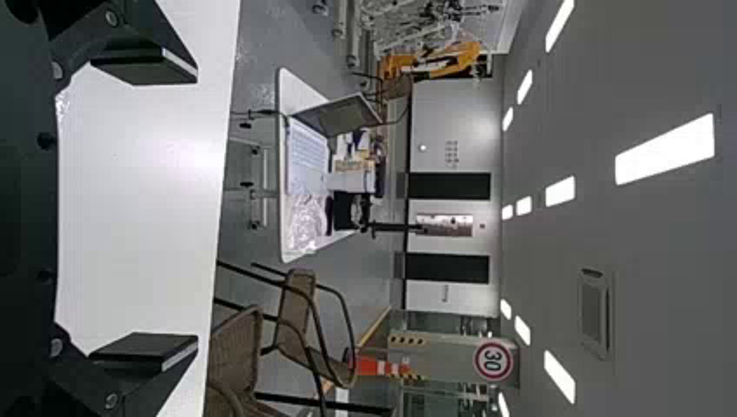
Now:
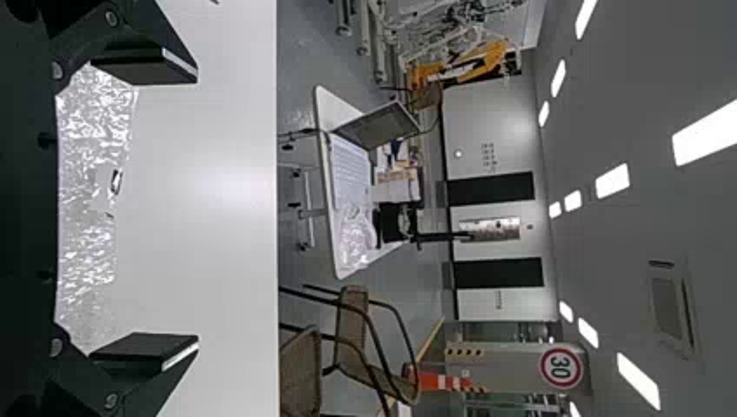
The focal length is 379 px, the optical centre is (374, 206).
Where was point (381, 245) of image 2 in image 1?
[332, 232]
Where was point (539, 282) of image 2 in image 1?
[485, 279]
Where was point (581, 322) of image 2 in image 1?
[517, 320]
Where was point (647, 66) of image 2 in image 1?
[603, 88]
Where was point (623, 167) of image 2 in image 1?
[570, 180]
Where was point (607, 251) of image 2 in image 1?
[548, 256]
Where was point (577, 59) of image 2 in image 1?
[544, 72]
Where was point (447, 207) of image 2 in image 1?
[406, 199]
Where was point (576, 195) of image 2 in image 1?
[527, 201]
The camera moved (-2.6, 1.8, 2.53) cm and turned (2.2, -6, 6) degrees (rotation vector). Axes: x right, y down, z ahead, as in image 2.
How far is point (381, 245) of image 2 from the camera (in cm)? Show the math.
In image 1: (332, 232)
Lens distortion: small
Without the rotation = (332, 232) rotated by (-2.2, 6, -6) degrees = (375, 249)
Disparity in x = 375 - 381 = -6 px, too small to triangulate
Depth ~ 160.3 cm
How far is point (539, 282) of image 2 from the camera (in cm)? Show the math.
In image 1: (485, 279)
Lens distortion: small
Without the rotation = (485, 279) rotated by (-2.2, 6, -6) degrees = (539, 283)
Disparity in y = 283 - 282 = 1 px, too small to triangulate
Depth ~ 937.4 cm
